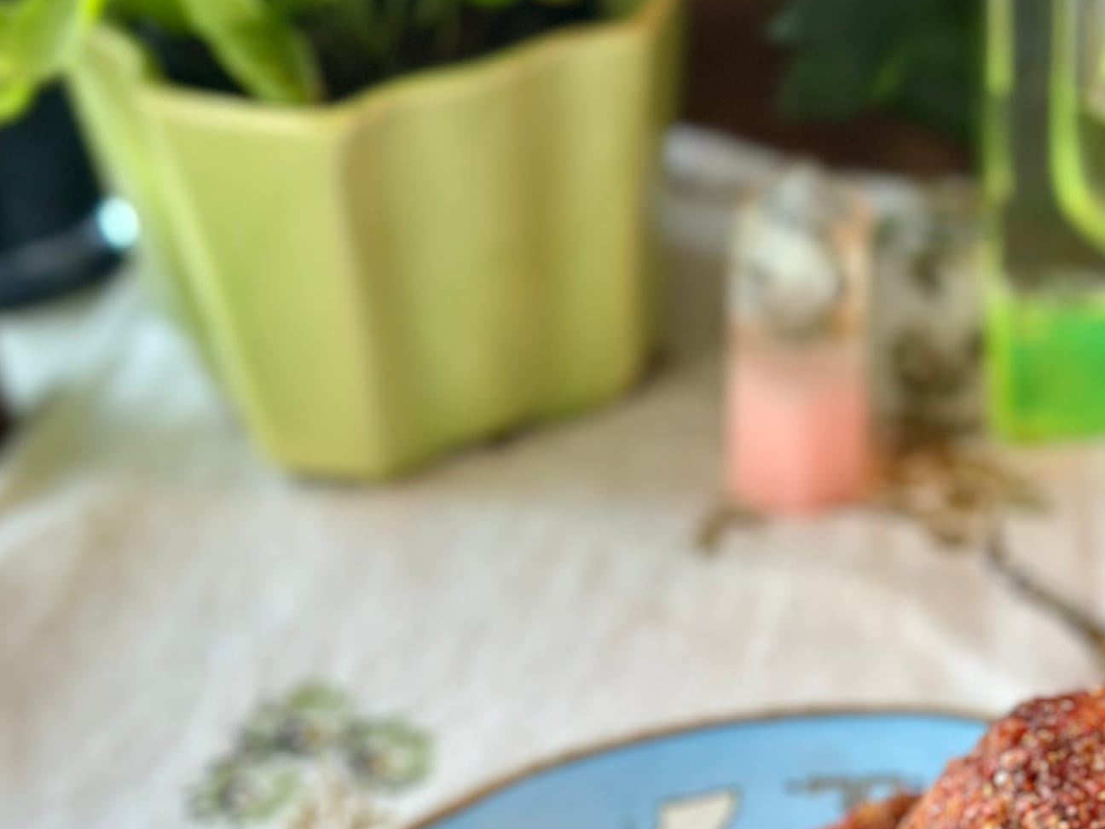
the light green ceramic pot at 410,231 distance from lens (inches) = 29.8
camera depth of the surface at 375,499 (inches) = 31.3
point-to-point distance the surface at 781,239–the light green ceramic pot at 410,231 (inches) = 3.5
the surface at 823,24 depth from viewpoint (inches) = 29.9
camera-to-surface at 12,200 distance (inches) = 33.7
